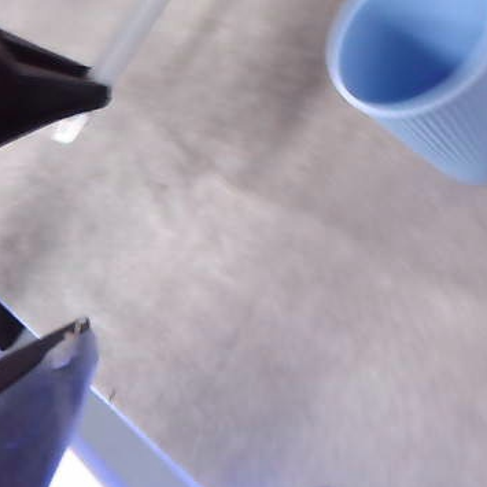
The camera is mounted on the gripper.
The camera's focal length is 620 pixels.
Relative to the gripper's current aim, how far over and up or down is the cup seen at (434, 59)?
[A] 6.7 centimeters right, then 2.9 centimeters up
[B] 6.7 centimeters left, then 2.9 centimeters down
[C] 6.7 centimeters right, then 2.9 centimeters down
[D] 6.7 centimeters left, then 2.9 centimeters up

[A]

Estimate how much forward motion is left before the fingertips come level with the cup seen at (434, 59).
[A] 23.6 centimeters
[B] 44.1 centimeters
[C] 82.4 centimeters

[A]

